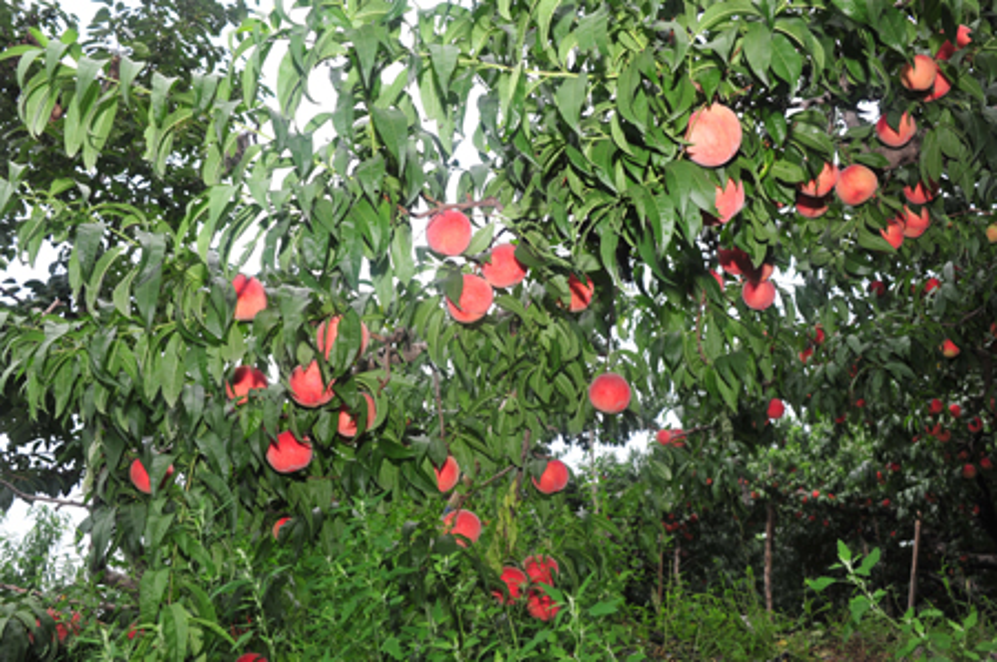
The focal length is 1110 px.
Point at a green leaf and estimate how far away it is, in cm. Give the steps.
Pixel: (149, 275)
Endpoints: (147, 326), (151, 233)
Size in the image = sqrt((151 - 147)**2 + (326 - 233)**2) = 93 px
Actual size ~ 12.7 cm
Distance = focal length * actual size / size in the image = 1110 * 12.7 / 93 = 151.6 cm
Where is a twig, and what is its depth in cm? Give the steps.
Pixel: (457, 207)
Endpoints: (408, 213), (499, 202)
Size in the image = sqrt((499 - 408)**2 + (213 - 202)**2) = 92 px
Actual size ~ 14.0 cm
Distance = focal length * actual size / size in the image = 1110 * 14.0 / 92 = 168.9 cm
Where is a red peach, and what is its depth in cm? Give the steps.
Pixel: (714, 136)
Endpoints: (705, 167), (721, 105)
Size in the image = sqrt((721 - 705)**2 + (167 - 105)**2) = 64 px
Actual size ~ 8.0 cm
Distance = focal length * actual size / size in the image = 1110 * 8.0 / 64 = 138.8 cm
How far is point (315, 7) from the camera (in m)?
1.344
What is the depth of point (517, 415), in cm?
201.8
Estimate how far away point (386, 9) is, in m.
1.386
